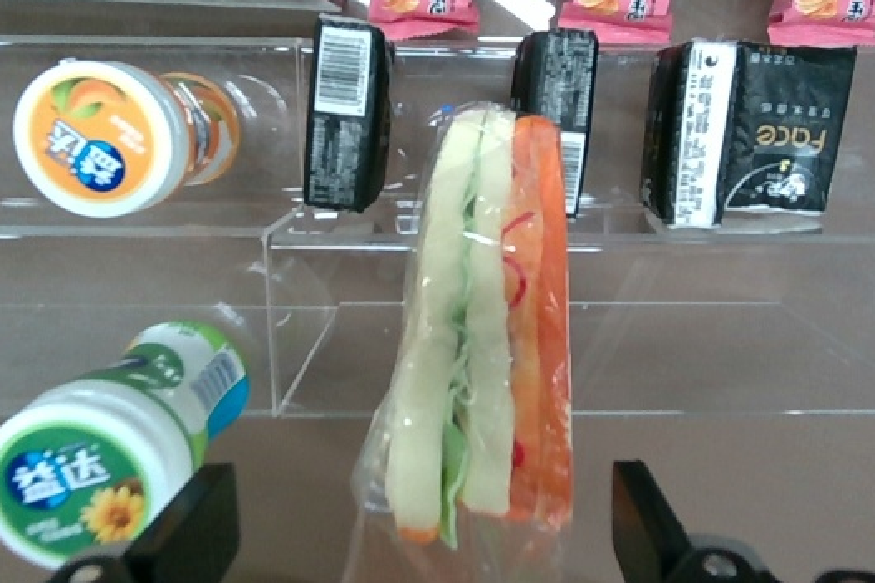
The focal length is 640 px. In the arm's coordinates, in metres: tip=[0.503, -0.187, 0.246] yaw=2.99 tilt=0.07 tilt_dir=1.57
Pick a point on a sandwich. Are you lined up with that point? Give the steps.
Sandwich: pixel (477, 333)
Going straight down, the gripper lands at: (433, 441)
Gap right in the picture: about 0.013 m
Gap up in the picture: about 0.021 m
Picture right, in the arm's axes = (cos(yaw), sin(yaw)) = (cos(2.99), sin(2.99)) = (-0.989, 0.151)
Picture up, in the arm's axes = (-sin(yaw), cos(yaw)) = (-0.151, -0.989)
Move = gap right * picture right + gap up * picture up = 0.013 * (-0.989, 0.151) + 0.021 * (-0.151, -0.989) = (-0.016, -0.019) m
Goal = tip + move = (0.503, -0.187) + (-0.016, -0.019) = (0.487, -0.206) m
Distance to move = sqrt((-0.016)^2 + (-0.019)^2) = 0.025 m
Lined up (within 0.02 m)? 0.025 >= 0.02, so no
